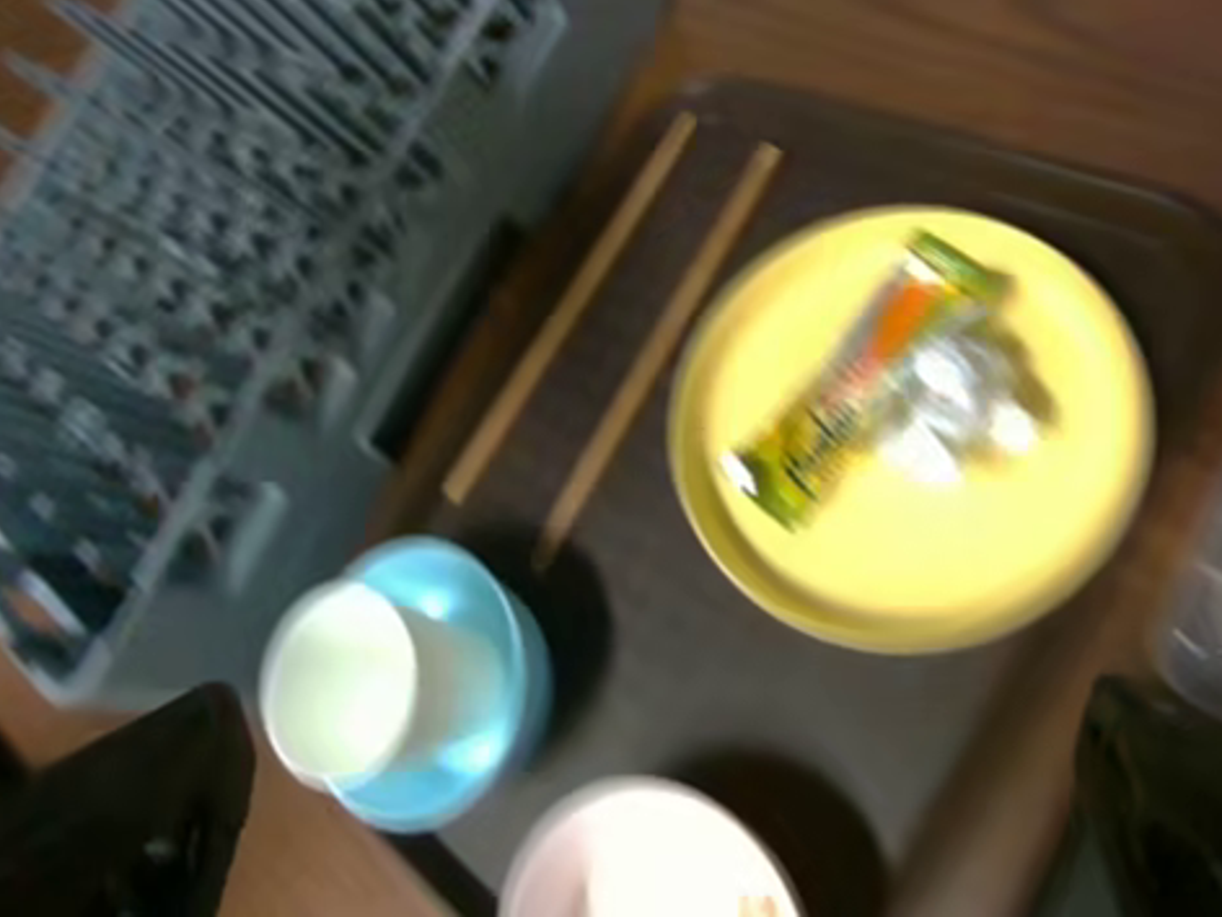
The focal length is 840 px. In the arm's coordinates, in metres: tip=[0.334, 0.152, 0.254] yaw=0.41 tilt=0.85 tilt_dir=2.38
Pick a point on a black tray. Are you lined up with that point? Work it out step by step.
Black tray: pixel (814, 731)
Going straight down, the gripper lands at: (925, 748)
Gap right in the image ≈ -0.043 m
Gap up in the image ≈ 0.006 m
Image right, in the arm's axes = (cos(yaw), sin(yaw)) = (cos(0.41), sin(0.41)) = (0.917, 0.399)
Image up, in the arm's axes = (-sin(yaw), cos(yaw)) = (-0.399, 0.917)
Move = gap right * image right + gap up * image up = -0.043 * (0.917, 0.399) + 0.006 * (-0.399, 0.917) = (-0.042, -0.012) m
Goal = tip + move = (0.334, 0.152) + (-0.042, -0.012) = (0.292, 0.140) m
Length of the move = sqrt((-0.042)^2 + (-0.012)^2) = 0.044 m
Lined up (within 0.02 m)? 0.044 >= 0.02, so no
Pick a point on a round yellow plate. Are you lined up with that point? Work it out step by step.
Round yellow plate: pixel (922, 568)
Going straight down, the gripper lands at: (925, 748)
Gap right in the image ≈ 0.006 m
Gap up in the image ≈ 0.068 m
Image right, in the arm's axes = (cos(yaw), sin(yaw)) = (cos(0.41), sin(0.41)) = (0.917, 0.399)
Image up, in the arm's axes = (-sin(yaw), cos(yaw)) = (-0.399, 0.917)
Move = gap right * image right + gap up * image up = 0.006 * (0.917, 0.399) + 0.068 * (-0.399, 0.917) = (-0.022, 0.065) m
Goal = tip + move = (0.334, 0.152) + (-0.022, 0.065) = (0.312, 0.217) m
Length of the move = sqrt((-0.022)^2 + 0.065^2) = 0.069 m
Lined up (within 0.02 m)? 0.069 >= 0.02, so no
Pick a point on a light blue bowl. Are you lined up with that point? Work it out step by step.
Light blue bowl: pixel (428, 576)
Going straight down, the gripper lands at: (925, 748)
Gap right in the image ≈ -0.212 m
Gap up in the image ≈ 0.074 m
Image right, in the arm's axes = (cos(yaw), sin(yaw)) = (cos(0.41), sin(0.41)) = (0.917, 0.399)
Image up, in the arm's axes = (-sin(yaw), cos(yaw)) = (-0.399, 0.917)
Move = gap right * image right + gap up * image up = -0.212 * (0.917, 0.399) + 0.074 * (-0.399, 0.917) = (-0.224, -0.017) m
Goal = tip + move = (0.334, 0.152) + (-0.224, -0.017) = (0.110, 0.135) m
Length of the move = sqrt((-0.224)^2 + (-0.017)^2) = 0.225 m
Lined up (within 0.02 m)? 0.225 >= 0.02, so no
